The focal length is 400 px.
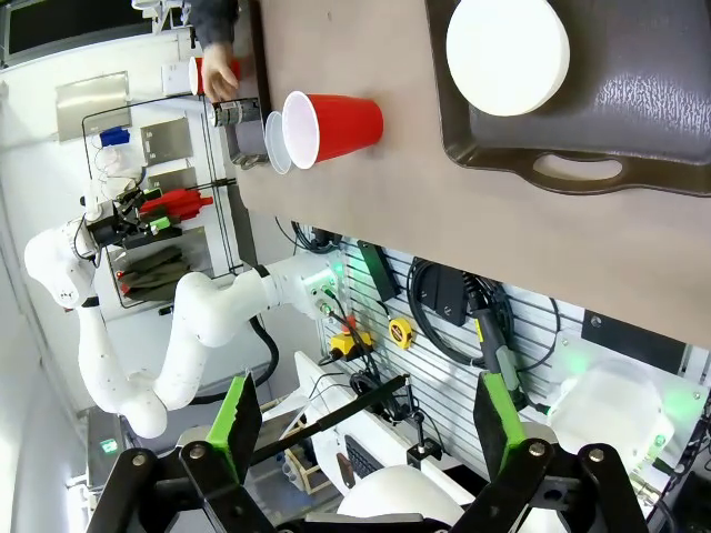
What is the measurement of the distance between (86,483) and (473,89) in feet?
13.58

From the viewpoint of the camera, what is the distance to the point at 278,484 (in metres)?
3.14

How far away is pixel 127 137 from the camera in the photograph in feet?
10.29

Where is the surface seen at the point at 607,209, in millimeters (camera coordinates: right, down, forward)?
(206, -55, 292)

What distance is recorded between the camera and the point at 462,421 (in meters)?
0.78

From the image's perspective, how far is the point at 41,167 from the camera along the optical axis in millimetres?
2770

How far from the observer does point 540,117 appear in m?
0.31

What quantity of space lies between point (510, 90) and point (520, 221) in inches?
5.53

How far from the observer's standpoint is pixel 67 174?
2948 mm

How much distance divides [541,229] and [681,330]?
0.532ft

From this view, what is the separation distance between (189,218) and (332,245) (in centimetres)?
345.5

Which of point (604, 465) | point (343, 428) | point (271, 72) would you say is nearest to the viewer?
point (604, 465)

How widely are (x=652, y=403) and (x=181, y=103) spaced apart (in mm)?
4002

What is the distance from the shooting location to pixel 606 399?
39.9 centimetres

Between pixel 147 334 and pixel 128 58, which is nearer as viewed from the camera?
pixel 128 58

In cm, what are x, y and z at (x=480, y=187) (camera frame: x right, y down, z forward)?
(12.5, -9.2, 40.4)

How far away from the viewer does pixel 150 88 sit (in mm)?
3080

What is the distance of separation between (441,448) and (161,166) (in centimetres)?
367.0

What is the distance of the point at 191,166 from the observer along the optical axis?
3.66 m

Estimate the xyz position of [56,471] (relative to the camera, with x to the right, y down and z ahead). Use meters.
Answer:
(-2.804, 1.807, 2.625)

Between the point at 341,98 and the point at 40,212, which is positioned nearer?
the point at 341,98

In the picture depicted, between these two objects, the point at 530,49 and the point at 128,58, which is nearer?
the point at 530,49

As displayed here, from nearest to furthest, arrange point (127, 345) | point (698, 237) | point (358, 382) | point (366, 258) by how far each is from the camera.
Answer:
point (698, 237), point (366, 258), point (358, 382), point (127, 345)
